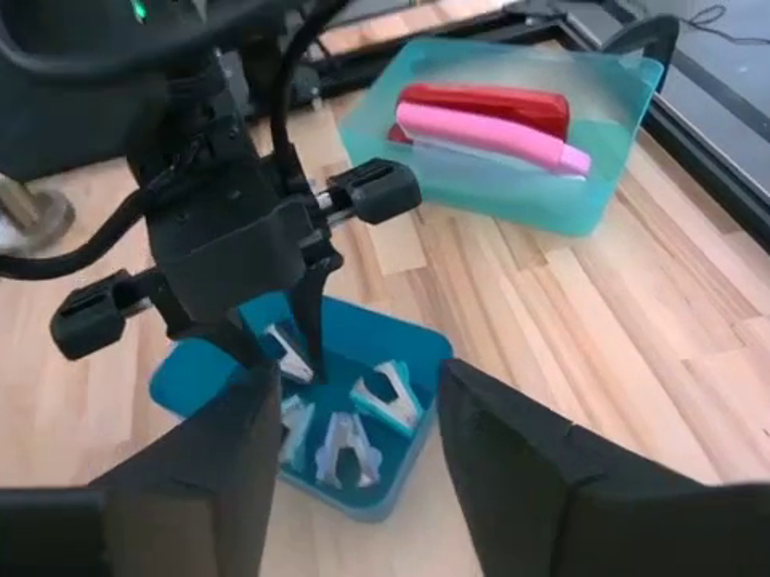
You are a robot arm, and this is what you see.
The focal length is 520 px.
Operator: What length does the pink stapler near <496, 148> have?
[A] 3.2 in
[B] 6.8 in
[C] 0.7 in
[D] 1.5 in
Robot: [B] 6.8 in
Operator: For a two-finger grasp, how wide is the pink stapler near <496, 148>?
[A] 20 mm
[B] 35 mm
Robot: [B] 35 mm
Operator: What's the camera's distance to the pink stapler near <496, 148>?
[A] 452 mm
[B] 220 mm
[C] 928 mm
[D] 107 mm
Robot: [A] 452 mm
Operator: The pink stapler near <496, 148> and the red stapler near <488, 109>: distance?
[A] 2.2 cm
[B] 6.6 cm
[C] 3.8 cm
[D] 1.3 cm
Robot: [B] 6.6 cm
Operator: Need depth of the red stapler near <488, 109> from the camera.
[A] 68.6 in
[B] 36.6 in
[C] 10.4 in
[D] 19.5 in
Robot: [D] 19.5 in
